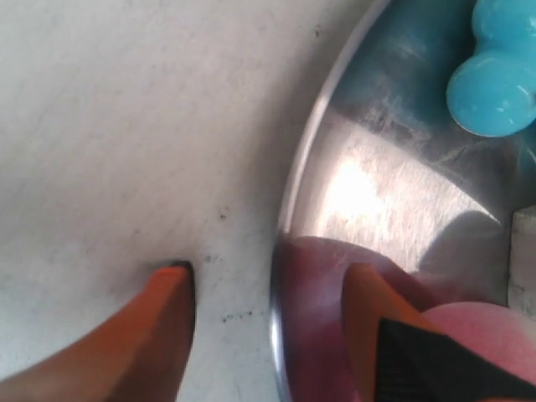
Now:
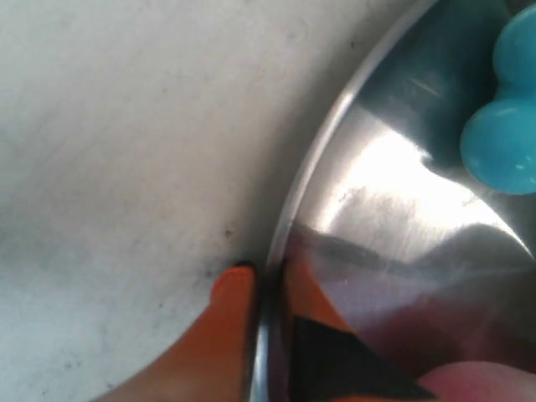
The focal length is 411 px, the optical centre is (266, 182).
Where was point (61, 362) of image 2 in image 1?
hidden
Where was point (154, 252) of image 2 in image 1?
[155, 240]
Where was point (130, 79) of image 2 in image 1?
[119, 74]
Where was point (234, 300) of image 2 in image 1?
on the gripper
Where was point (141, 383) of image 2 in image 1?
on the gripper
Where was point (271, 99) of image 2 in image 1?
[250, 86]
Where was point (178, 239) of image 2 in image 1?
[177, 225]
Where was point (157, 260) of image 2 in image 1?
[158, 247]
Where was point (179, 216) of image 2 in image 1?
[176, 203]
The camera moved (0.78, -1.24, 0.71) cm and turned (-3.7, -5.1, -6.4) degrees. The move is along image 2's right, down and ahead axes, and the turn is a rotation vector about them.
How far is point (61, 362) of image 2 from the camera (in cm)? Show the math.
Match in image 1: hidden, so can't triangulate
Depth ≈ 10.4 cm
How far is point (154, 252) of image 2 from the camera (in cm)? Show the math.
Match in image 1: (155, 240)
Lens distortion: small
Without the rotation = (155, 240) rotated by (3.7, 5.1, 6.4) degrees = (190, 202)
Parallax in y = 202 − 252 = -50 px
Pixels from centre = 202 − 182 = 20 px
Depth = (focal length × move down − pixels from centre × move ahead) / parallax = (411 × (-1.24) − 20 × 0.71) / (-50) = (-509.64 − 14.2) / (-50) = -523.84 / (-50) = 10.5 cm
